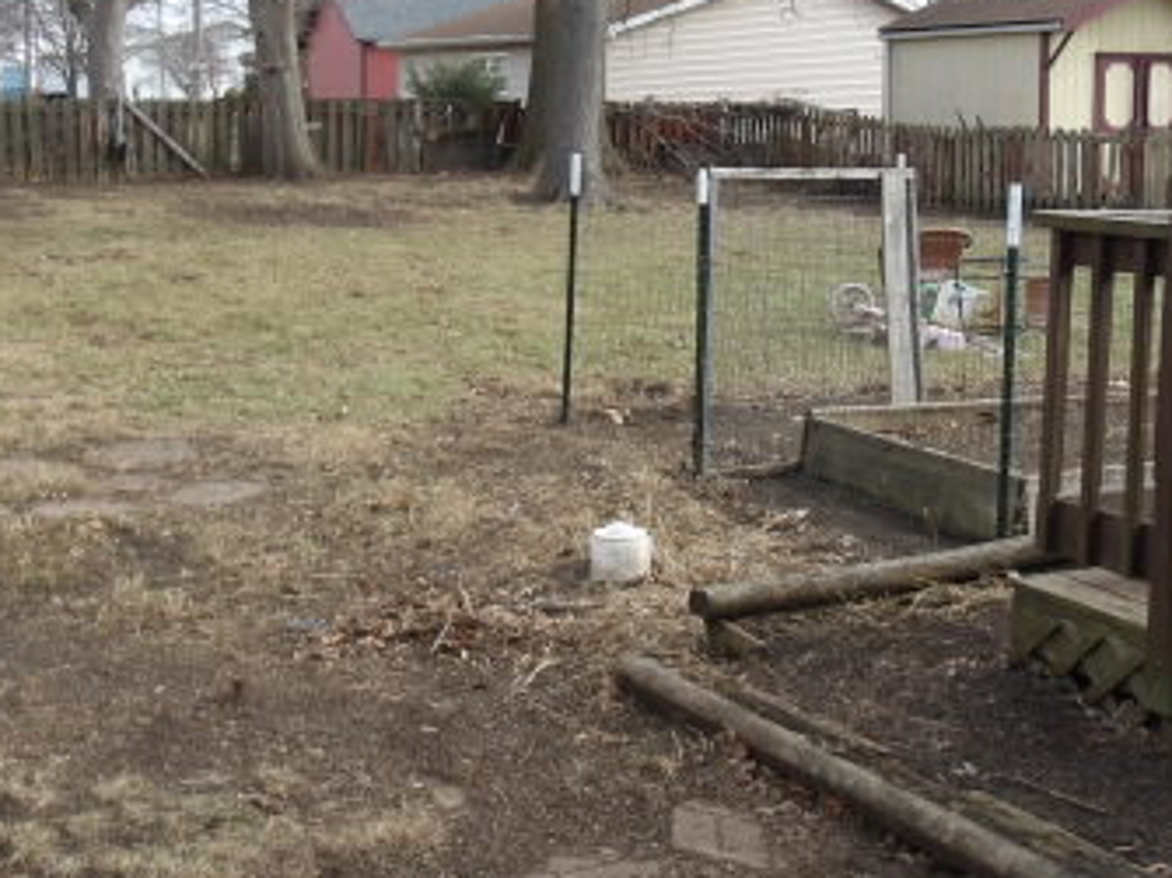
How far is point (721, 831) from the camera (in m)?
3.44
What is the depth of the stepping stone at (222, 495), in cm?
620.5
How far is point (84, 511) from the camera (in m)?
5.94
